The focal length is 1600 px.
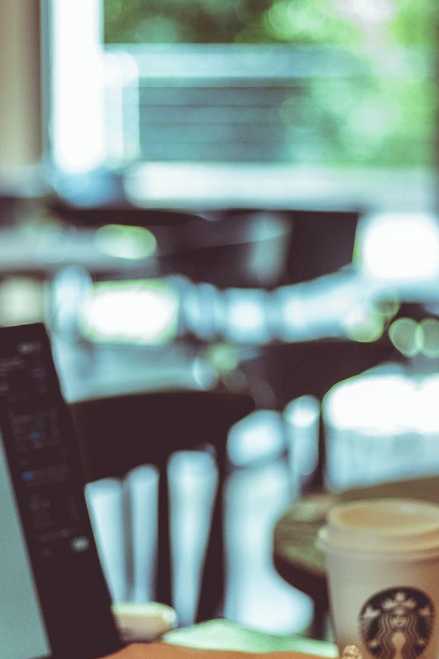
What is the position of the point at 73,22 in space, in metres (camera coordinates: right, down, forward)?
(-0.66, -1.38, 7.25)

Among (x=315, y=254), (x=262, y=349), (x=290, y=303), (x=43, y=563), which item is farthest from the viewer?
(x=290, y=303)

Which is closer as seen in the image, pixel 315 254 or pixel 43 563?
pixel 43 563

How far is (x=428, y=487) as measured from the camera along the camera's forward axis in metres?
2.03

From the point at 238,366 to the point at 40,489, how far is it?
209 centimetres

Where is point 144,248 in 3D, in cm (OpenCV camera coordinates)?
(-33, -36, 708)

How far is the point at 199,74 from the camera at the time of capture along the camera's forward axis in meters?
7.10

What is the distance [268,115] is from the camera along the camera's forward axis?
7.03m

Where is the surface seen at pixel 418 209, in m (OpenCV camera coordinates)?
(0.83, -0.50, 6.74)

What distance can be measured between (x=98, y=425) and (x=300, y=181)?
4898 mm

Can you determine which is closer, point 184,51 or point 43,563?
point 43,563

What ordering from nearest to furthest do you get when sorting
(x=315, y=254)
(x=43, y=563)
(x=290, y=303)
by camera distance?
(x=43, y=563) < (x=315, y=254) < (x=290, y=303)

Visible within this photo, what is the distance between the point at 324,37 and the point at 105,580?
5849 mm

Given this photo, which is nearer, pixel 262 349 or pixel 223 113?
pixel 262 349

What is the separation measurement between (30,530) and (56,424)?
90mm

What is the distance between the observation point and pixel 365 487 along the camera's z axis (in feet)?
6.82

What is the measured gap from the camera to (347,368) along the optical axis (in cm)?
300

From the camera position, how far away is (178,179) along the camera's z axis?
7235 millimetres

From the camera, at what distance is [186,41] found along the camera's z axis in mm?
7093

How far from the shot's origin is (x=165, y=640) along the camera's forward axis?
1316mm

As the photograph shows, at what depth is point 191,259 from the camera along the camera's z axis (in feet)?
17.4

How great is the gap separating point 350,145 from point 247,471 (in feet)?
7.57

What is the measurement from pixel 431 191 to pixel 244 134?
0.91m
